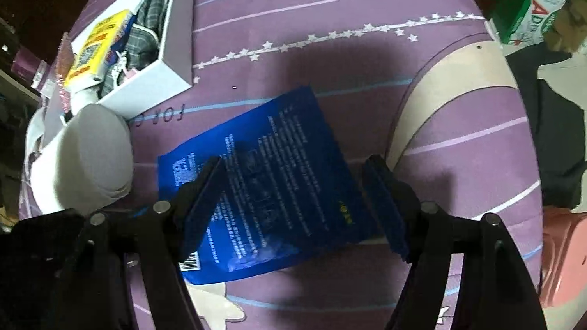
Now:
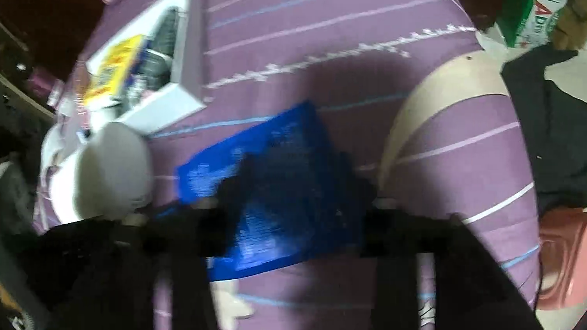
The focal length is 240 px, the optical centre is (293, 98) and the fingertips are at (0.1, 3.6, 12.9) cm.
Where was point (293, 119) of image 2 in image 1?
[290, 103]
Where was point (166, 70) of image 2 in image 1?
[152, 47]
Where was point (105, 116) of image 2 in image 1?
[86, 97]
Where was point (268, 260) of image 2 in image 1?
[263, 261]
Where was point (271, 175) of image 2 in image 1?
[265, 166]
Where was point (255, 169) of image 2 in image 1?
[247, 159]
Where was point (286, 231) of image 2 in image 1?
[282, 229]
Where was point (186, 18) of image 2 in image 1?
out of view
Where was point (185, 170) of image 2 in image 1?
[171, 158]
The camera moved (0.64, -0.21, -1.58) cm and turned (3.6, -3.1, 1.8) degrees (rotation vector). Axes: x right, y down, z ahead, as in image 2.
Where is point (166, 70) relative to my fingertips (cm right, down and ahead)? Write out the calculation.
In image 1: (152, 47)
Lens distortion: too large to triangulate
Estimated depth ≈ 18.0 cm
Right of the camera ≈ -10.6 cm
Down from the camera ≈ -2.3 cm
Offset = (right, down, depth) − fingertips = (-10.6, -2.3, 18.0) − (0.1, 3.6, 12.9) = (-10.7, -5.9, 5.1) cm
If I closed now, would that point be between the fingertips? no
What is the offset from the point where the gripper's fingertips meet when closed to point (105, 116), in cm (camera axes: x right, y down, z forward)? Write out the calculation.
In image 1: (86, 97)
Lens distortion: too large to triangulate
Estimated depth ≈ 20.8 cm
Right of the camera ≈ -21.1 cm
Down from the camera ≈ 2.0 cm
Offset = (right, down, depth) − fingertips = (-21.1, 2.0, 20.8) − (0.1, 3.6, 12.9) = (-21.2, -1.6, 7.9) cm
If I closed now, would that point be between the fingertips? no
